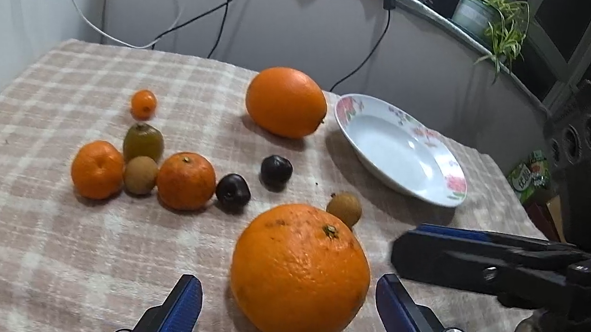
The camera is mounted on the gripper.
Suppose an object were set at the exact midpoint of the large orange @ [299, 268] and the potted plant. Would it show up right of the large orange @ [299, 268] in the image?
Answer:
yes
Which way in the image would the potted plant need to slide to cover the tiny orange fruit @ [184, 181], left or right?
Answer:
left
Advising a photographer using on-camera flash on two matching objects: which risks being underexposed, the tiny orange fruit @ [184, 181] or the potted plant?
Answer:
the potted plant
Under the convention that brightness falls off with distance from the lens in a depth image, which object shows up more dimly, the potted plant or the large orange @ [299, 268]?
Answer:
the potted plant
